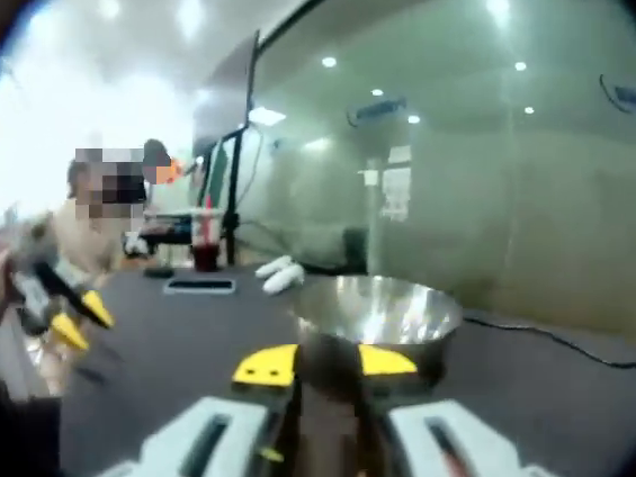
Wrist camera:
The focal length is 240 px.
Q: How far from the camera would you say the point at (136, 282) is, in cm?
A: 45.1 cm.
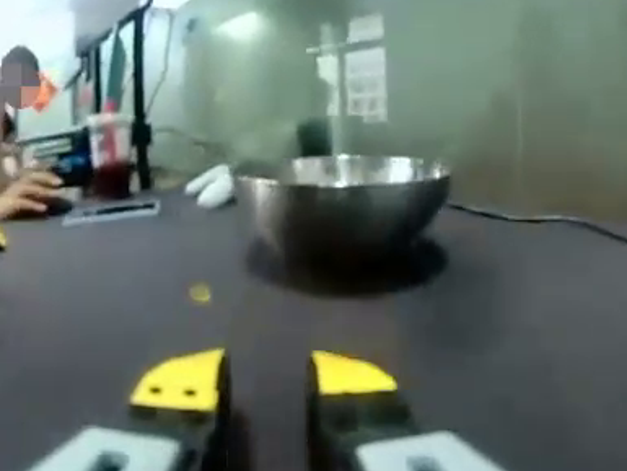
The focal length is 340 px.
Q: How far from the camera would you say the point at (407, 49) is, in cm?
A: 55.7 cm.
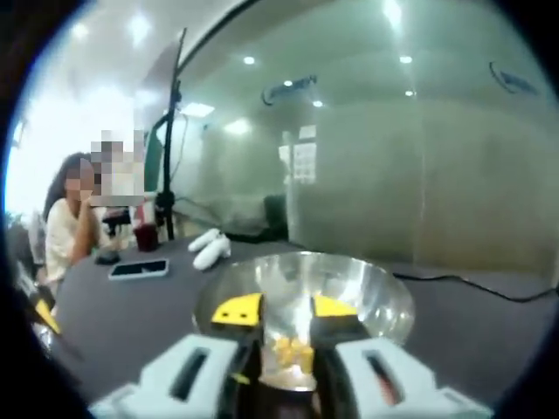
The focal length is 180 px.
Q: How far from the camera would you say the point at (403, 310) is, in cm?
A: 11.9 cm.
